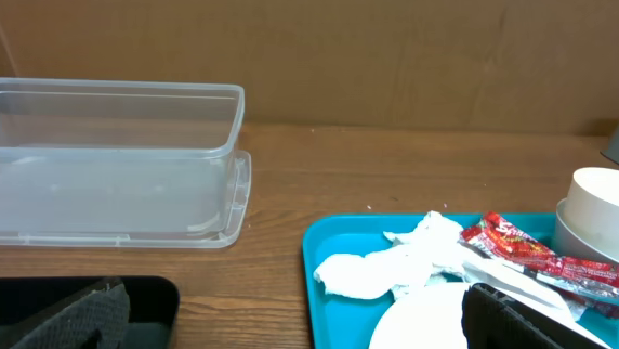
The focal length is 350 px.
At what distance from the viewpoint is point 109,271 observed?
12.03 inches

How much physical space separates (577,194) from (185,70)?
526mm

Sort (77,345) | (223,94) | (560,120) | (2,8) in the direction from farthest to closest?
(560,120) > (2,8) > (223,94) > (77,345)

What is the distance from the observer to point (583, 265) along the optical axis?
0.30m

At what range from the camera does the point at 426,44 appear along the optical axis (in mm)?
553

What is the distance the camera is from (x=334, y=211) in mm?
404

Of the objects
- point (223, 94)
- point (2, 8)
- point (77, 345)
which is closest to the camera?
point (77, 345)

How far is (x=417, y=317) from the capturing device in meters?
0.27

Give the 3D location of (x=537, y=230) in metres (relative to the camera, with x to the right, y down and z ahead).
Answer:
(0.252, 0.062, 0.395)

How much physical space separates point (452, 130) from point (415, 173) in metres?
0.20

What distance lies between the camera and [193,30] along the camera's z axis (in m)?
0.52

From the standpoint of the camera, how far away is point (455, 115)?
62.1cm

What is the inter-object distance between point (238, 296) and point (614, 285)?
0.30 meters

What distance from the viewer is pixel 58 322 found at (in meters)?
0.07

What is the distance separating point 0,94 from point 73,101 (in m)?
0.08

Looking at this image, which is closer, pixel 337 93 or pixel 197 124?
pixel 197 124

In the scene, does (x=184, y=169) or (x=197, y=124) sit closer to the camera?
(x=184, y=169)

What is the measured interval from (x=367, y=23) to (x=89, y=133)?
0.43 metres

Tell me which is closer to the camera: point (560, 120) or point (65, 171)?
point (65, 171)

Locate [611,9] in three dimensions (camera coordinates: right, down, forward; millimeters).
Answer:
(464, -254, 550)

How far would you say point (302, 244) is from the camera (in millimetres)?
334

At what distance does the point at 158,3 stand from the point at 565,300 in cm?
59.5

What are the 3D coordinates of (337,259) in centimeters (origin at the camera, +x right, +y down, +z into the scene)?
(2.4, 7.6, 31.7)
